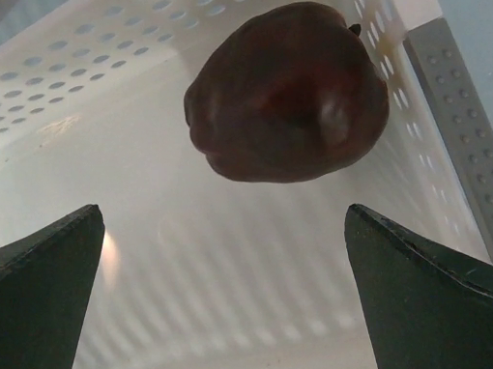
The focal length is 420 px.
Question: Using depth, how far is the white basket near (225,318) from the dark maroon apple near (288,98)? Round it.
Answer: Around 6 inches

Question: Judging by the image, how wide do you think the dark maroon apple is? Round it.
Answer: Around 3 inches

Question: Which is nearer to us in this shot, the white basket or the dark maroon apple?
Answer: The dark maroon apple

